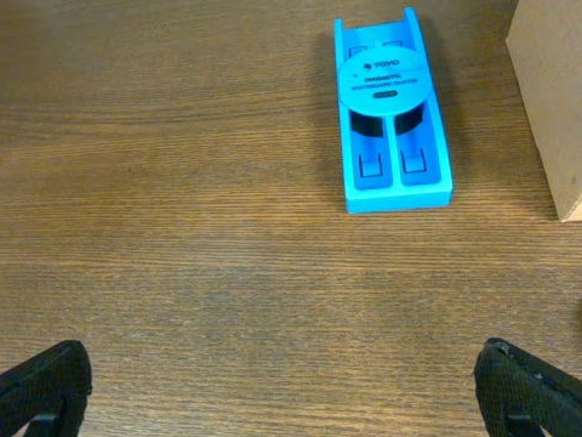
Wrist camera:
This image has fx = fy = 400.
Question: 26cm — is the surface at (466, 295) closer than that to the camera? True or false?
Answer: true

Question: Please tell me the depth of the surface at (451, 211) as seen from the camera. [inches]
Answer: about 8.0in

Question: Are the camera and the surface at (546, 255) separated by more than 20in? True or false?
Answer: false

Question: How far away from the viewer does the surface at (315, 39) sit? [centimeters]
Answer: about 28.8cm

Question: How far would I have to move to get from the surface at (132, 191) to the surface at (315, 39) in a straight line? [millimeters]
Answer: about 169mm

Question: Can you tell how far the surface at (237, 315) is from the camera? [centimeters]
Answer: about 19.9cm

